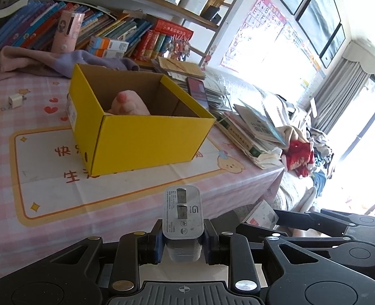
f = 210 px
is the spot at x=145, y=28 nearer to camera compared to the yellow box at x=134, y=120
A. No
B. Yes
A
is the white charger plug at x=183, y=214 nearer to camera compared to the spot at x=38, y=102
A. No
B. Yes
B
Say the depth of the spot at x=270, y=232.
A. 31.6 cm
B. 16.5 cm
B
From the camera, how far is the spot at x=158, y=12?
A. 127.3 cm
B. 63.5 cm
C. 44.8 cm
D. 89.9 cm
D
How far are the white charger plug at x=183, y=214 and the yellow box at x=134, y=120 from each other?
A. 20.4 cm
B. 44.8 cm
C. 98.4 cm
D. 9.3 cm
A
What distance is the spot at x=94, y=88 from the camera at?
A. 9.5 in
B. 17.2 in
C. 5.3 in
B
